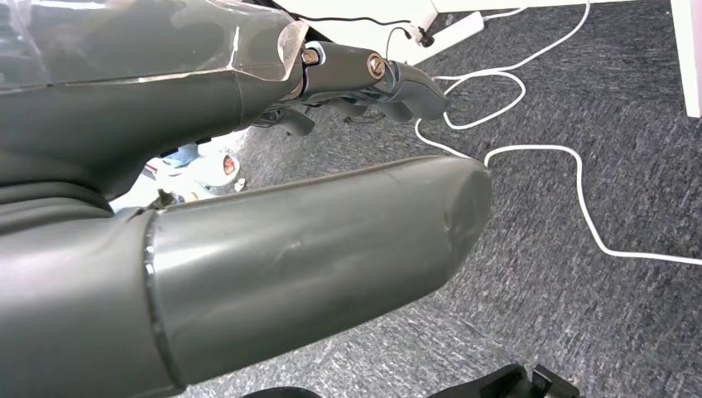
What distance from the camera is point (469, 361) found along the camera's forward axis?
0.568 metres

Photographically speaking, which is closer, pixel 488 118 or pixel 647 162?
pixel 647 162

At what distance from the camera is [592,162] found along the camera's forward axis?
59.9cm

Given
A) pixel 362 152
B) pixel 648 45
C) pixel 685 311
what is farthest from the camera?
pixel 362 152

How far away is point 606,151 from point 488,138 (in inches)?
8.20

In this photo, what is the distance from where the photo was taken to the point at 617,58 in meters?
0.658

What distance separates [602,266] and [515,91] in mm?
400

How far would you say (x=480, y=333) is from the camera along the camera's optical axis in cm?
57.7

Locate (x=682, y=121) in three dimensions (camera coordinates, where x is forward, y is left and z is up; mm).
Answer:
(550, -515, 116)

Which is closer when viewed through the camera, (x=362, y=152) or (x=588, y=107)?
(x=588, y=107)

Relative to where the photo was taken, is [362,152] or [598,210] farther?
[362,152]

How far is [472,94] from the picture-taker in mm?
819

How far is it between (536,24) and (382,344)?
0.771 metres

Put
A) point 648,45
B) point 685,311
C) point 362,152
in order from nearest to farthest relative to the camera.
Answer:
point 685,311, point 648,45, point 362,152

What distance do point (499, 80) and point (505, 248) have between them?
0.393m

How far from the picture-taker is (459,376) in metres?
0.566

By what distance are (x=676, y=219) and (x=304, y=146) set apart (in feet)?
2.884

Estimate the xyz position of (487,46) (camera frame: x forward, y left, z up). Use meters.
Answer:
(0.861, -0.329, 0.362)

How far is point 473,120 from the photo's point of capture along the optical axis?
78.2cm

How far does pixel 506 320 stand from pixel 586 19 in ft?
2.095

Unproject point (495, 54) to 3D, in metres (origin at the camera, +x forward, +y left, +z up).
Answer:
(0.834, -0.338, 0.333)

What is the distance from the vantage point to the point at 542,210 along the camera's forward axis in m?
0.611

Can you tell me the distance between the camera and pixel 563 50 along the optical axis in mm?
734
